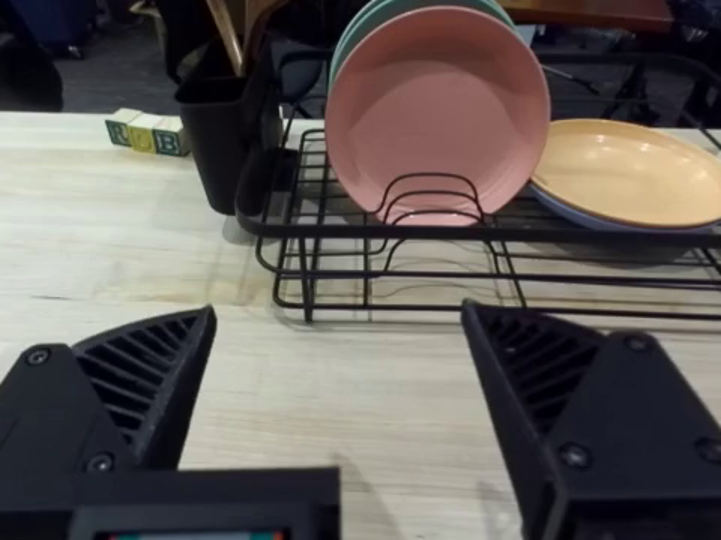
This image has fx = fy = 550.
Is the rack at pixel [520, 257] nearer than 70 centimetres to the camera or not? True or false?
True
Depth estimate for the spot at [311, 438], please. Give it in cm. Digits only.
32.3
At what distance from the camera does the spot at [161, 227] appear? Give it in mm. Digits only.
476
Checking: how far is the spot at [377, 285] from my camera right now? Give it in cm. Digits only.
42.5
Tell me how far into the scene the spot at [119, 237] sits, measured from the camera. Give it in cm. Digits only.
46.3
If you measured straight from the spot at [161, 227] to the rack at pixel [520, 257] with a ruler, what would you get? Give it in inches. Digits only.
12.1
